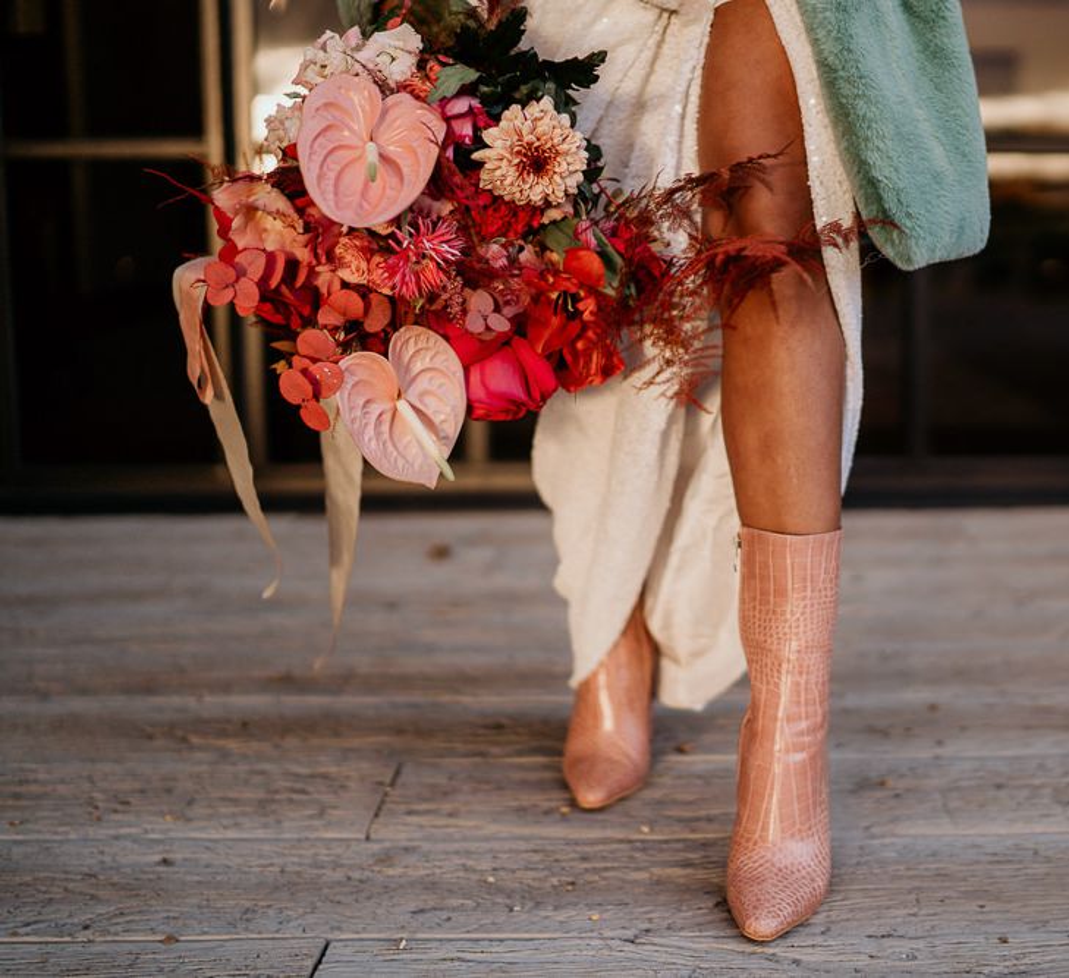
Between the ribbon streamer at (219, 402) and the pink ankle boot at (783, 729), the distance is 54 cm.
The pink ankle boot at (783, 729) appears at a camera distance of 170 cm.
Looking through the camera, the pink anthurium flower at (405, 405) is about 162 cm away.
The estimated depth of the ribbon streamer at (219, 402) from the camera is 172 cm.
